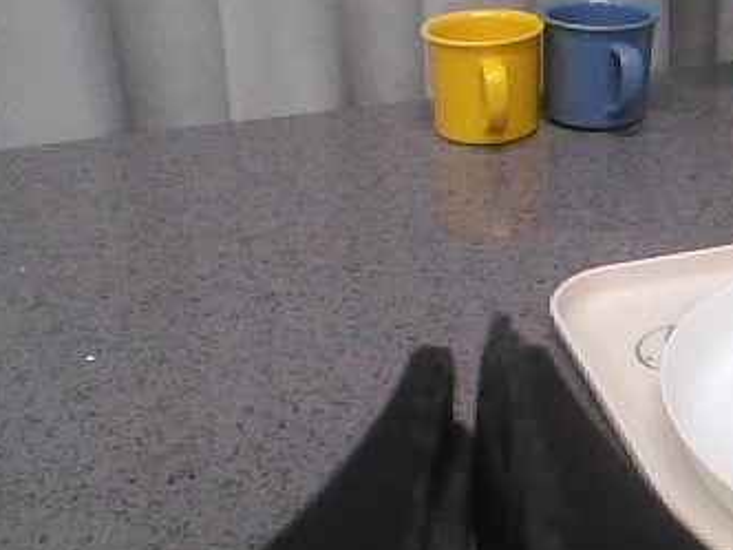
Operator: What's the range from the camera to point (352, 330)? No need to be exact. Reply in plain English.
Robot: The depth of point (352, 330) is 486 millimeters.
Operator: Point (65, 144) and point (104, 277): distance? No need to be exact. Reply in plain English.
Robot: The segment joining point (65, 144) and point (104, 277) has a length of 208 millimeters.
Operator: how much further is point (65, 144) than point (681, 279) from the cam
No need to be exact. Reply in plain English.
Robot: The distance from the camera to point (65, 144) minus the distance to point (681, 279) comes out to 243 millimeters.
